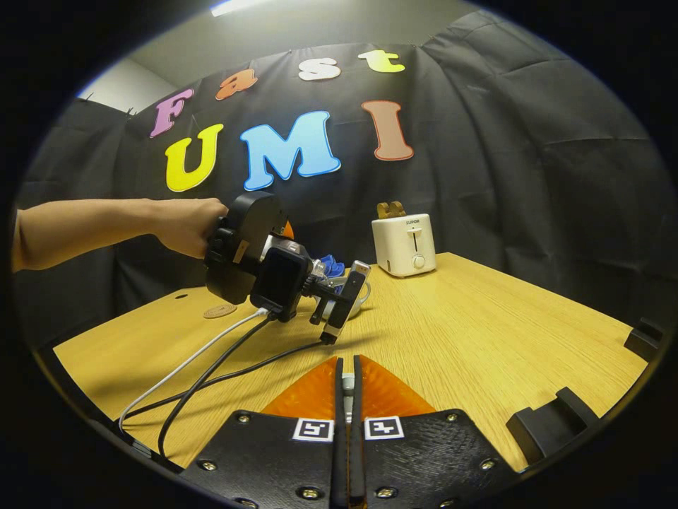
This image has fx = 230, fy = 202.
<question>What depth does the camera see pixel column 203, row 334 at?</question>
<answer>Approximately 35.7 cm</answer>
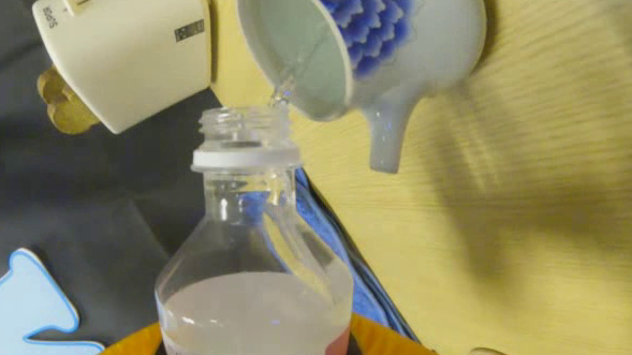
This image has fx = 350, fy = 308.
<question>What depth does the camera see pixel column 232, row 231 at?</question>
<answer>Approximately 9.1 cm</answer>
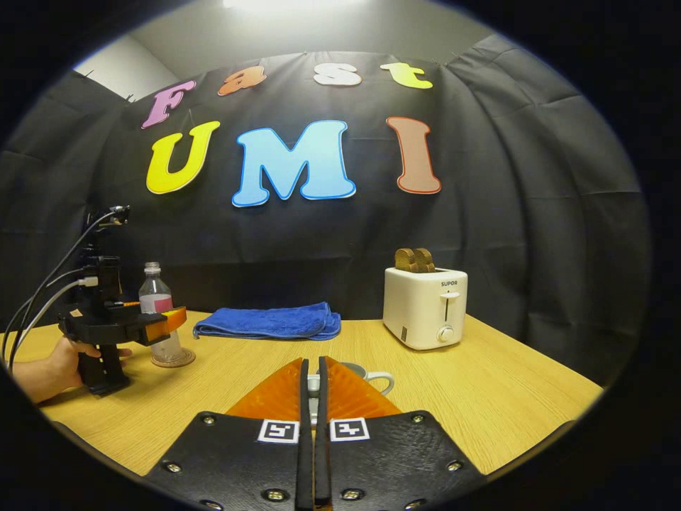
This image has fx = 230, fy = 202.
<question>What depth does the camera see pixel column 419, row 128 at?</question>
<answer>Approximately 62.5 cm</answer>
